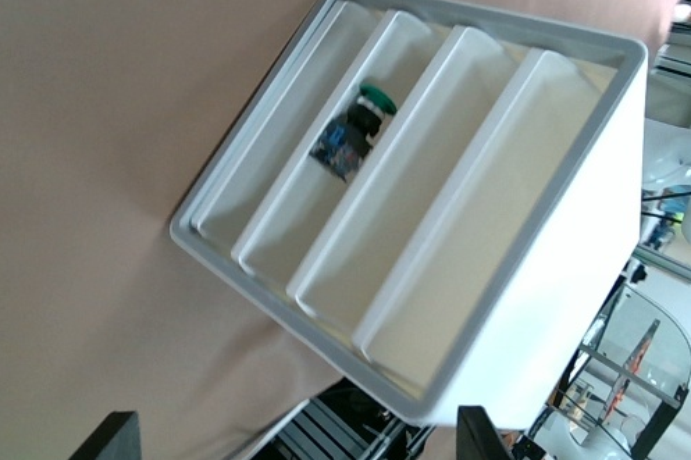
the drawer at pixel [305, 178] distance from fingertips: 30 cm
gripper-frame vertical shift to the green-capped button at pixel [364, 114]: 12 cm up
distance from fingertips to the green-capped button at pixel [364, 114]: 32 cm
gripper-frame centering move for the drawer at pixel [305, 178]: 2 cm left / 7 cm up
